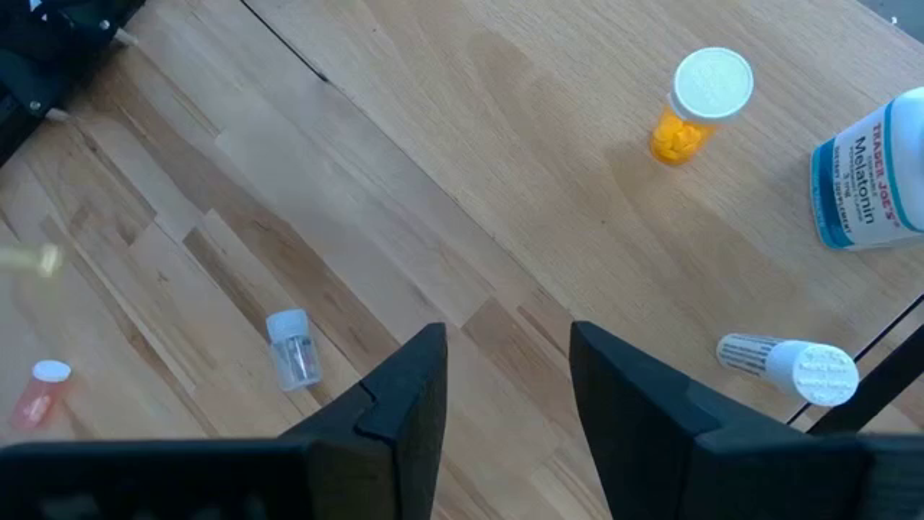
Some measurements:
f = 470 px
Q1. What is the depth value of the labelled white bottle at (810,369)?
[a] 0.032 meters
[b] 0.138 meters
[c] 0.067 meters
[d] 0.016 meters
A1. [b]

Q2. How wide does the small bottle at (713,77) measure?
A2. 0.023 meters

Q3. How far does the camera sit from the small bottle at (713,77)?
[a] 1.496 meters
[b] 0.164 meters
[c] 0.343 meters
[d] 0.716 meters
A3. [b]

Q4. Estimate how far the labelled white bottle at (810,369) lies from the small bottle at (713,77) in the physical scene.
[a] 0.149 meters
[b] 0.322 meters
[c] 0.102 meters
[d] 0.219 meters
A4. [c]

